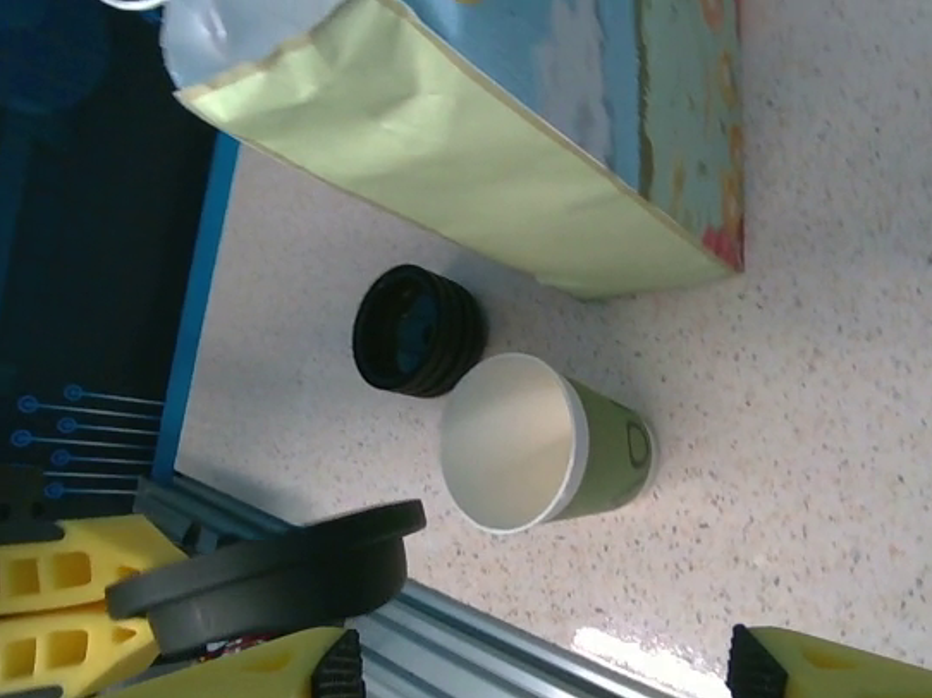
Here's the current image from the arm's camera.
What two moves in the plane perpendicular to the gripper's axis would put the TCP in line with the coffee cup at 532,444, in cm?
Left 0.4 cm, down 12.6 cm
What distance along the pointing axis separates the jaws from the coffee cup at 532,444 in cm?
28.6 cm
